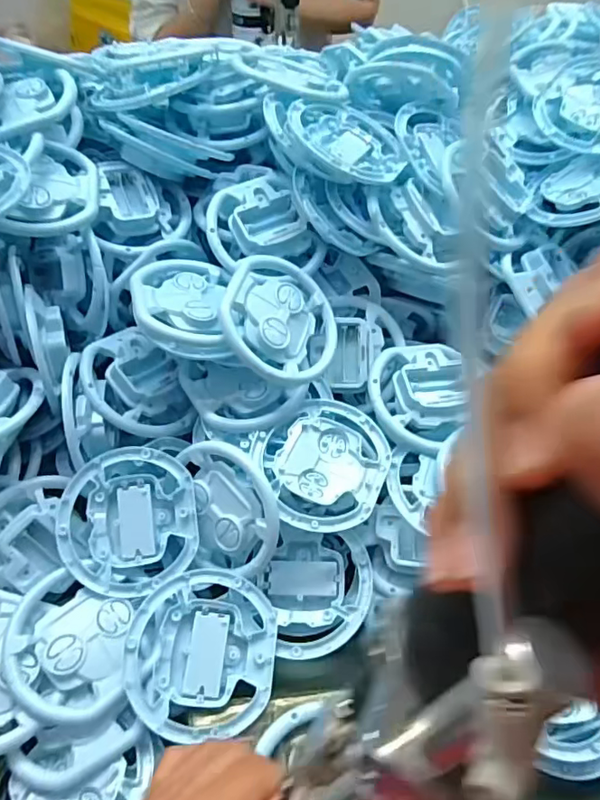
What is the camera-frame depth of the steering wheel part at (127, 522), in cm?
40.2
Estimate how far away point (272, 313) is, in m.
0.412
